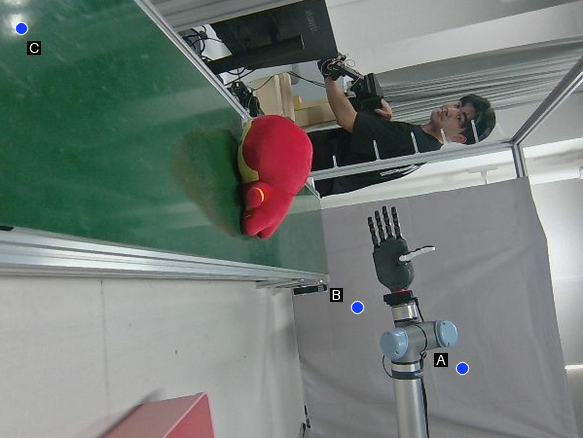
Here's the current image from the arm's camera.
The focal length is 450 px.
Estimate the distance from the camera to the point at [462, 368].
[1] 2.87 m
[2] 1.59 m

2

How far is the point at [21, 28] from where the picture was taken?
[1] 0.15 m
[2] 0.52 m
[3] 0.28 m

3

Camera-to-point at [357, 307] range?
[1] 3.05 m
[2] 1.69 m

2

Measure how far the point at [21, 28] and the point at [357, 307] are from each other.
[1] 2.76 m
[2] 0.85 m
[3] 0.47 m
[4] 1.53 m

4

